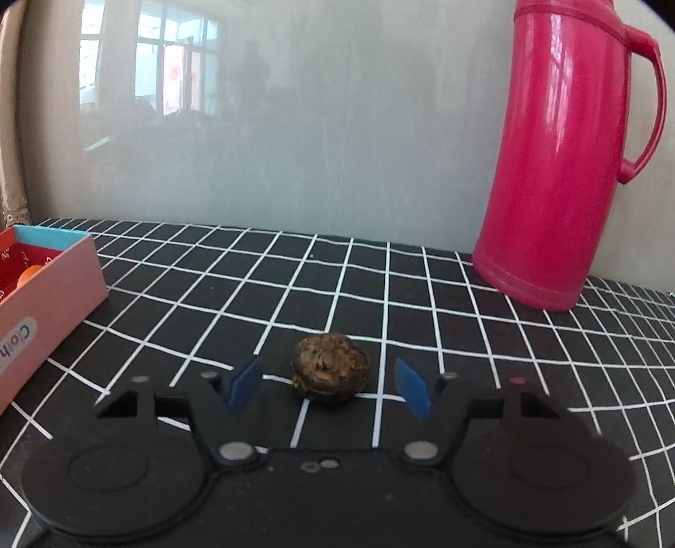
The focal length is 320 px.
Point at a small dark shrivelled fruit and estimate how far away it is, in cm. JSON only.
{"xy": [331, 369], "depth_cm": 15.7}
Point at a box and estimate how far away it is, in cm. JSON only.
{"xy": [64, 257], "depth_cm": 16.5}
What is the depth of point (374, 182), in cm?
34.2
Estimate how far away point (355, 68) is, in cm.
27.9
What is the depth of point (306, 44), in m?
0.27
